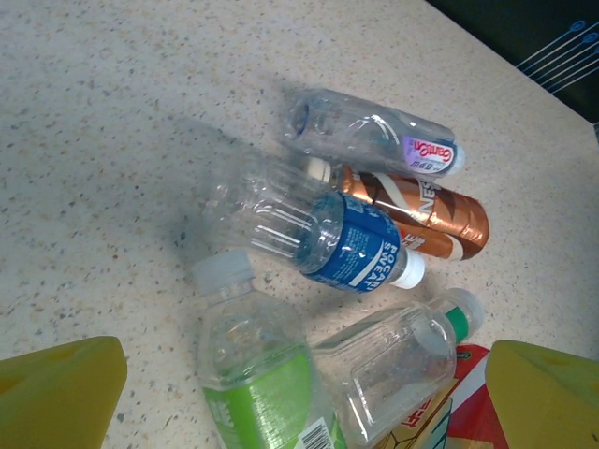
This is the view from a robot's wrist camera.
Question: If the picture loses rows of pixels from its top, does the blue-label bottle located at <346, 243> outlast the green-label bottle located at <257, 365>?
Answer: No.

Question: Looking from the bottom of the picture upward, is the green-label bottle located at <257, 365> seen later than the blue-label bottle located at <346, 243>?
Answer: No.

